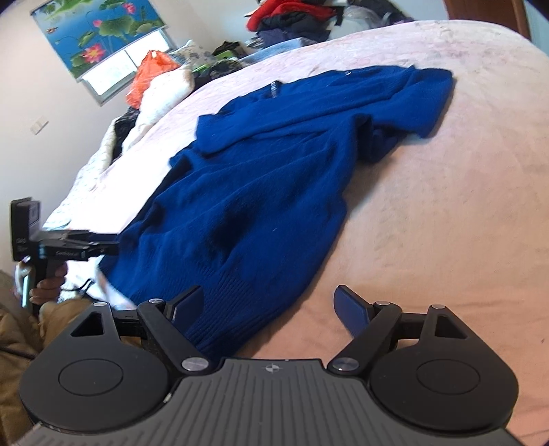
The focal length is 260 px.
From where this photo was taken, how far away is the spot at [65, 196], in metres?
I'd say 1.761 m.

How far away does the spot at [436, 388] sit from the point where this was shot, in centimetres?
4.2 cm from the camera.

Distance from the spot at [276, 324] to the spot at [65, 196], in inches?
Somewhere around 98.7 in.

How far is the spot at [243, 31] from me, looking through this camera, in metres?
The spot at [243, 31] sits about 2.296 m away.

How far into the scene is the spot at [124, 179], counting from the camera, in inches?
24.3 in, roughly.

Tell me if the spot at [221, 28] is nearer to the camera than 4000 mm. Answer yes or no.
yes

